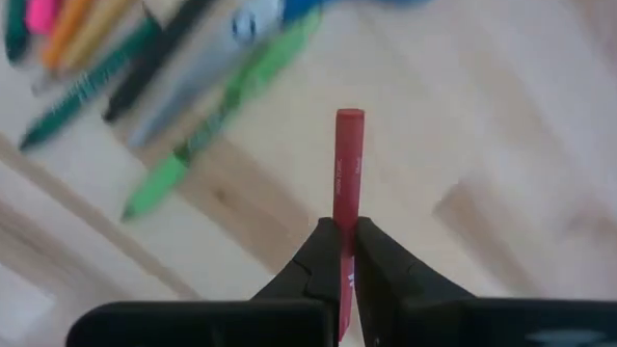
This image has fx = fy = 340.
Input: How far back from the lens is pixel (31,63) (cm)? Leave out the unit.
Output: 15.3
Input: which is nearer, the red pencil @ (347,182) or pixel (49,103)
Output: red pencil @ (347,182)
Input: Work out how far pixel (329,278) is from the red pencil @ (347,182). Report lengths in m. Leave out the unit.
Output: 0.037
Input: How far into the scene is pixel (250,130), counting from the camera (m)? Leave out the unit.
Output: 0.174
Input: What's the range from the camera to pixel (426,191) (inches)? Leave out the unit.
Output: 7.7
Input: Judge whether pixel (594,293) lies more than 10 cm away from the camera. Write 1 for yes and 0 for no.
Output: 1
